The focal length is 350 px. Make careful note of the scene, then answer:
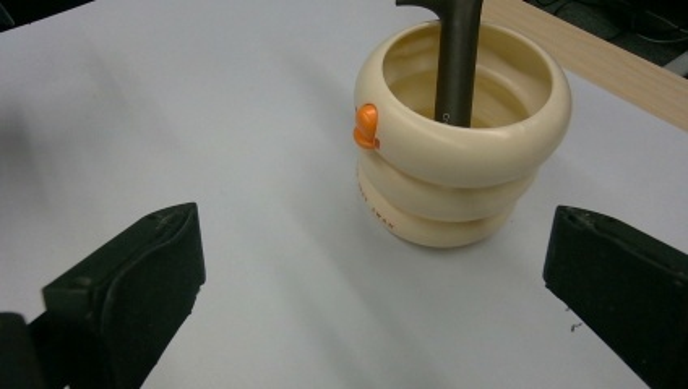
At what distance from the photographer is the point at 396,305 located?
0.205 meters

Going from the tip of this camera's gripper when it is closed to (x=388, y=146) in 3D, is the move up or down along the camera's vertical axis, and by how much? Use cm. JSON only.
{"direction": "up", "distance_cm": 2.8}

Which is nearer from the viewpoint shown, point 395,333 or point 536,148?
point 536,148

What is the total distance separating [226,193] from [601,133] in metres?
0.283

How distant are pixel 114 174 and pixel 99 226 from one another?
0.150 feet

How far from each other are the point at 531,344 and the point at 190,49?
1.235 feet

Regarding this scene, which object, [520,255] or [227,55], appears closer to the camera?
[520,255]

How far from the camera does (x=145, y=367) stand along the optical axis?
0.208 feet

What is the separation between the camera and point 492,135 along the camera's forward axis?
145 millimetres

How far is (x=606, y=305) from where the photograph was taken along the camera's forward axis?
0.239 ft

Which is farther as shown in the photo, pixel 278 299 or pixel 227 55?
pixel 227 55

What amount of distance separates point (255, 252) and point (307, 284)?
41 millimetres

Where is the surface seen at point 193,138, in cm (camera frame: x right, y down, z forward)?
(-12.1, -4.5, 28.5)

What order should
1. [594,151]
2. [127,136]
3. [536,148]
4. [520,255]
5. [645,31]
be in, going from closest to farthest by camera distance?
[536,148] < [520,255] < [594,151] < [127,136] < [645,31]

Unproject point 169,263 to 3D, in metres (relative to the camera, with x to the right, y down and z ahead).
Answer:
(-0.034, 0.014, 0.070)

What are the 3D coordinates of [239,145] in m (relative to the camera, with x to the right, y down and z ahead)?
(-0.082, -0.039, 0.278)

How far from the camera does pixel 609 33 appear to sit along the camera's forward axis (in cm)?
130.7

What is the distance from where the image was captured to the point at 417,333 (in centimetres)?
19.6

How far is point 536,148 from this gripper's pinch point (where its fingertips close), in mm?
85

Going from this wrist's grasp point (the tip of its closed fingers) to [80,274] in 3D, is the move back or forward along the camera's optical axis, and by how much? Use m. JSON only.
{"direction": "back", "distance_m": 0.056}

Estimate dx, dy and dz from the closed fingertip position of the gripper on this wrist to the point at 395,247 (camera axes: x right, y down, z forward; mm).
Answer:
(24, 27, 112)

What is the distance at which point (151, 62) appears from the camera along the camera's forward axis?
34.3 centimetres

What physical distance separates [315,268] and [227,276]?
0.180ft

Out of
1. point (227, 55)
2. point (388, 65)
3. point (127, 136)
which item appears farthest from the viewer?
point (227, 55)

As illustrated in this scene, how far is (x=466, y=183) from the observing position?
0.518 ft

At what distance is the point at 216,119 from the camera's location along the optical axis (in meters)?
0.295

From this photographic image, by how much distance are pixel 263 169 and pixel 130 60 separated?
0.205m
